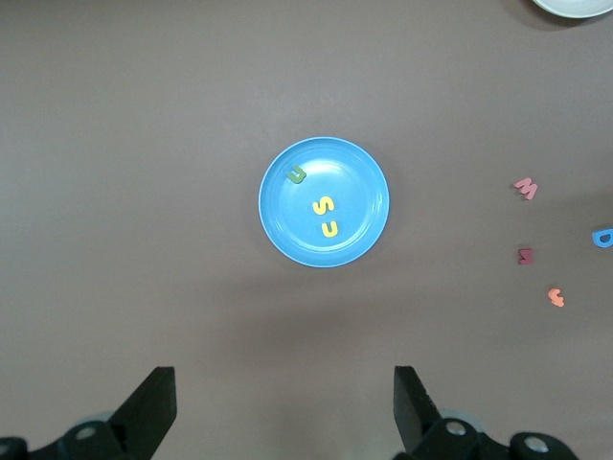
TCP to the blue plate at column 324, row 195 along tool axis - 42.2 cm
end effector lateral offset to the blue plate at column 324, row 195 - Right 3.2 cm
